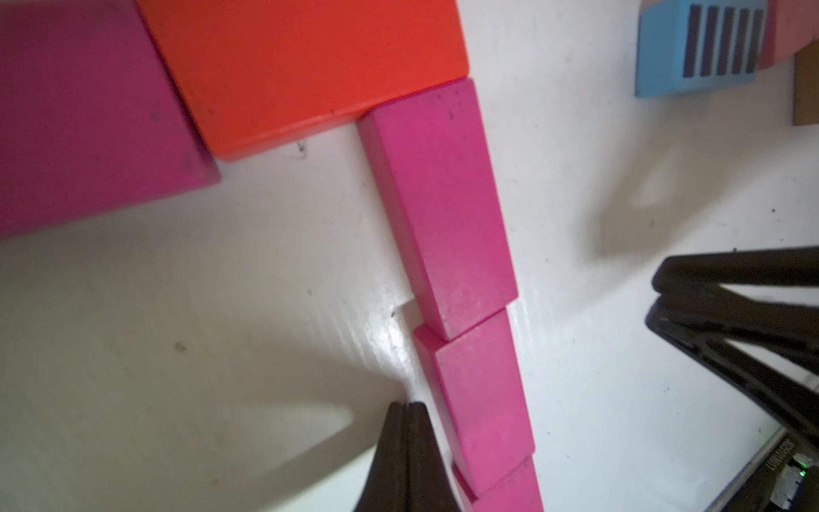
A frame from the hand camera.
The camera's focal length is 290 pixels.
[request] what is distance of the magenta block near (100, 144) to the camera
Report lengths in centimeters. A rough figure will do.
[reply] 5 centimeters.
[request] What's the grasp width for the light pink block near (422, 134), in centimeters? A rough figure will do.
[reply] 3 centimeters.
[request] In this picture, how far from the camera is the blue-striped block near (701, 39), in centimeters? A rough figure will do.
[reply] 10 centimeters.
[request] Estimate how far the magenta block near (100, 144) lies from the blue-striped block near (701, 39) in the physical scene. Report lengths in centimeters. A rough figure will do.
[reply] 17 centimeters.
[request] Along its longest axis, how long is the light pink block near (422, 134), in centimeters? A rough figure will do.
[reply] 6 centimeters.
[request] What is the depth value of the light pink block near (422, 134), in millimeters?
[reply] 69 millimeters.
